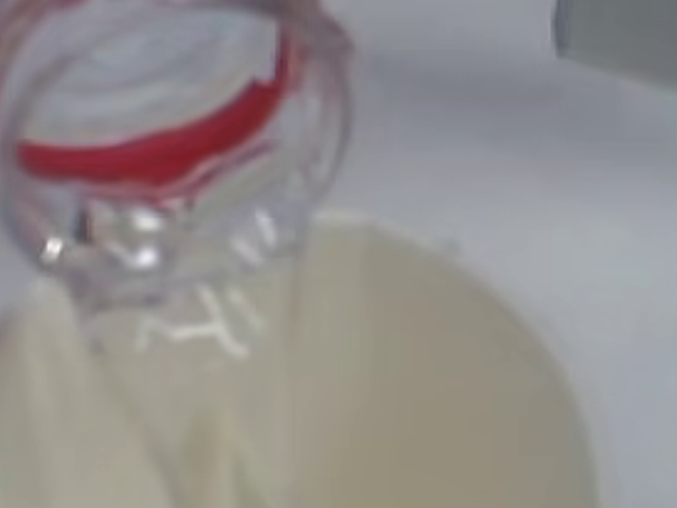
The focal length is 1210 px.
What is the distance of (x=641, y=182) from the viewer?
13.39 inches

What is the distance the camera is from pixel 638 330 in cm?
30.1

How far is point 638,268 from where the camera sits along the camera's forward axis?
1.037 ft

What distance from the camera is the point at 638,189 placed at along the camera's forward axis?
0.338 m

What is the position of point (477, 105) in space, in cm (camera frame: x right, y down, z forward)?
(3.9, -4.2, 35.3)

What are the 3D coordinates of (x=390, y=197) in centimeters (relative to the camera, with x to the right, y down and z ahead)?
(1.3, -1.5, 31.8)

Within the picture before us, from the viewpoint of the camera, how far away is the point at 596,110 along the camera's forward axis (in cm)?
36.0

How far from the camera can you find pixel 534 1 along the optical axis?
1.298ft

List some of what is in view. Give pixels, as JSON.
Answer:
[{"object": "red ring", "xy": [145, 40]}]

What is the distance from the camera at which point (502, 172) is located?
33.3 cm

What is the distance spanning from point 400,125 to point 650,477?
0.397 feet

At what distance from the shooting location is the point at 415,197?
32.0 centimetres
